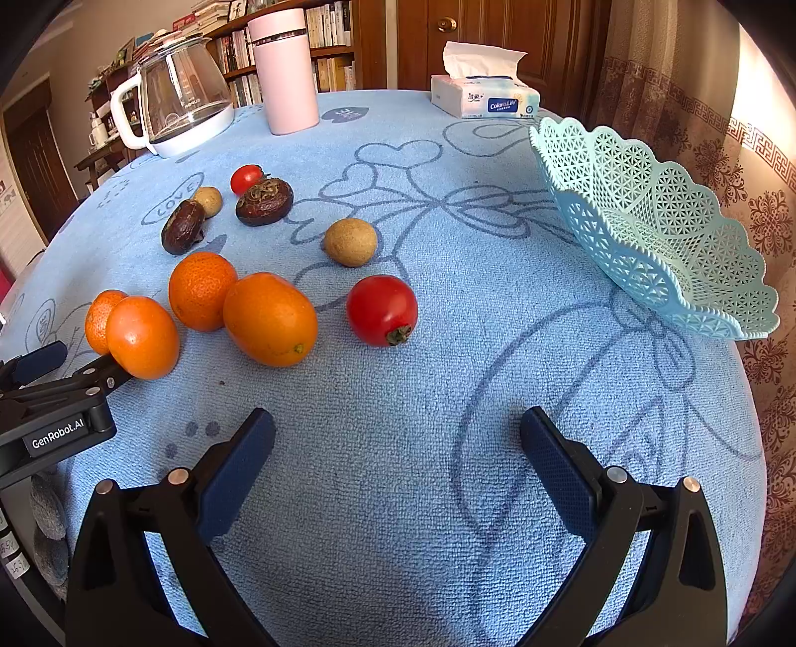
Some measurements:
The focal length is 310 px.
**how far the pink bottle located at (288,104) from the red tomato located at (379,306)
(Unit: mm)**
312

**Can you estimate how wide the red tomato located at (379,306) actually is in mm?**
28

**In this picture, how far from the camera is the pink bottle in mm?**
266

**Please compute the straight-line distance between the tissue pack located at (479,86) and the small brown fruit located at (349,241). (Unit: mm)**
309

